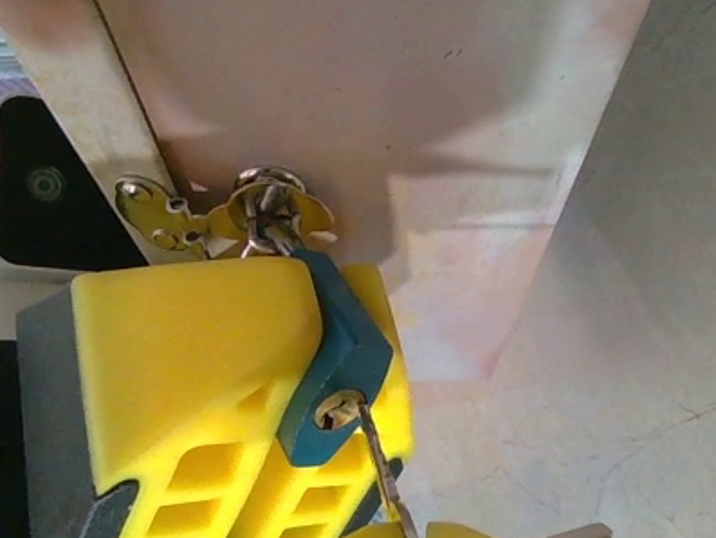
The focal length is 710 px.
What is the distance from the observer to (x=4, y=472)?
14.0 cm

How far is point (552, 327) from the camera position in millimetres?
263

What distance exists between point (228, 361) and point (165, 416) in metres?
0.011

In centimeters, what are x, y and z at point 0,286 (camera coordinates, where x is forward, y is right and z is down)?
(16.9, -8.3, 0.4)

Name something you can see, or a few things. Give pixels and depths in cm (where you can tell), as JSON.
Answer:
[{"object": "small blue padlock", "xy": [332, 352], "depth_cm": 10.3}, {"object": "metal hasp", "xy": [246, 204]}, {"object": "thin metal key", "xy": [386, 475]}]

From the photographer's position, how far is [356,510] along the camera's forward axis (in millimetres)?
130

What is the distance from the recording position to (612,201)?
213 mm

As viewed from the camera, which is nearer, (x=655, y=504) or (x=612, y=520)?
(x=655, y=504)

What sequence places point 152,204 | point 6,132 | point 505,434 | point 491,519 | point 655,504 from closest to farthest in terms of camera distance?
point 152,204 < point 6,132 < point 655,504 < point 505,434 < point 491,519

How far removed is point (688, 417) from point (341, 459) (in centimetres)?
11.8

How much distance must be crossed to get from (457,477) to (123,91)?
1.170ft

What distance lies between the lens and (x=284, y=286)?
0.350 feet

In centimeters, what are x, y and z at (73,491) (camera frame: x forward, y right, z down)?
(10.3, -4.1, 3.2)

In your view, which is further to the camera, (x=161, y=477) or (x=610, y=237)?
(x=610, y=237)

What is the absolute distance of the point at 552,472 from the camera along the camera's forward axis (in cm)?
28.2

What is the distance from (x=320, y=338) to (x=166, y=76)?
0.146 feet

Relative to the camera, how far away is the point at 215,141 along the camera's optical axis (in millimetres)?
119

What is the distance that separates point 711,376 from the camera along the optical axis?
178 millimetres
